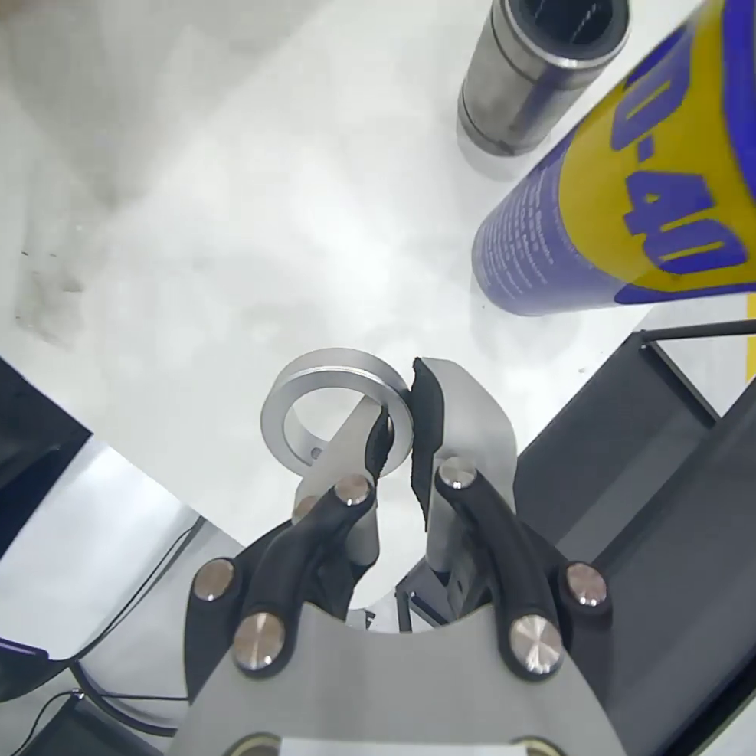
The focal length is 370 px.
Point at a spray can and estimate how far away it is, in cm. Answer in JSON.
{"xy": [750, 158], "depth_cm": 5.2}
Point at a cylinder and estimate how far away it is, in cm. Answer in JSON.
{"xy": [538, 51], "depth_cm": 11.7}
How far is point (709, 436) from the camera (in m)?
0.47
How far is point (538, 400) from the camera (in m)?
0.21
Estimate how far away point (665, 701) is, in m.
0.49
